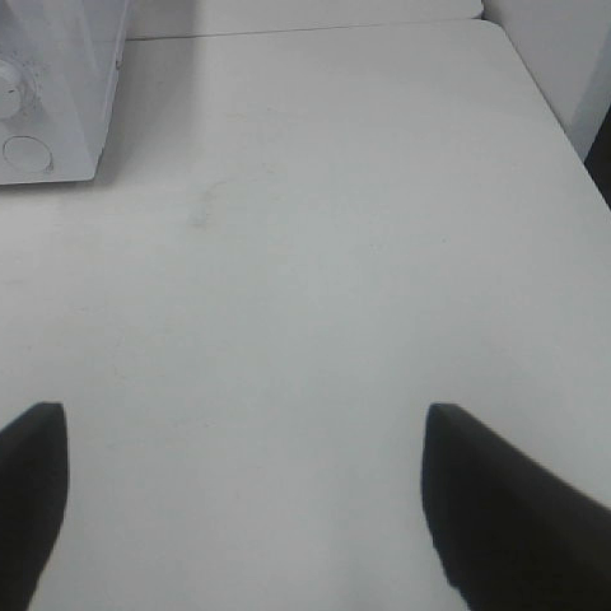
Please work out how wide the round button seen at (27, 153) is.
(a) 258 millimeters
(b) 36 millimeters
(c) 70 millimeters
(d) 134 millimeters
b
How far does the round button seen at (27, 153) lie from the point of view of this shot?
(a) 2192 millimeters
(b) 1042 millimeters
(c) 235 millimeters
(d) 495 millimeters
d
